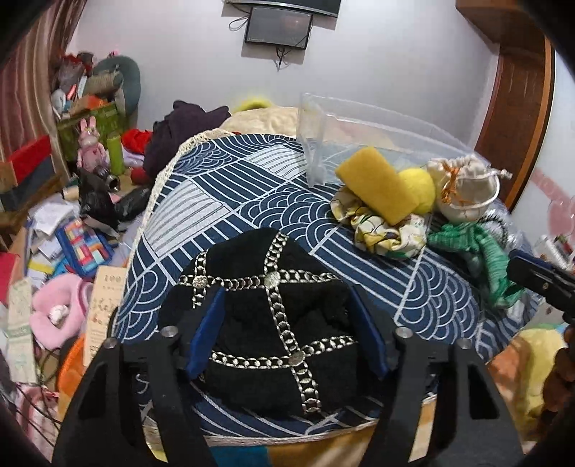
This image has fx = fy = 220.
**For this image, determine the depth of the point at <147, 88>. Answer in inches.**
42.7

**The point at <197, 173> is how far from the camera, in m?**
0.218

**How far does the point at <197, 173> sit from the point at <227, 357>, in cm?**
19.3

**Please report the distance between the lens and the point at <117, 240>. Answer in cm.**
43.6

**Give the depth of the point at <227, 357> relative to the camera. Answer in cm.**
8.5

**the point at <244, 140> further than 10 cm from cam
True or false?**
true

